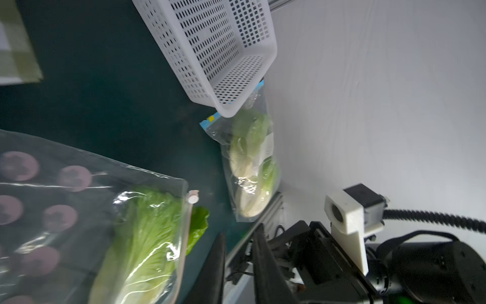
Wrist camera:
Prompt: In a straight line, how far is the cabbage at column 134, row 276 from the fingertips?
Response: around 7.5 in

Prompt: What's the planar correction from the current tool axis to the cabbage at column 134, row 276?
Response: 5.0 in left / 5.2 in down

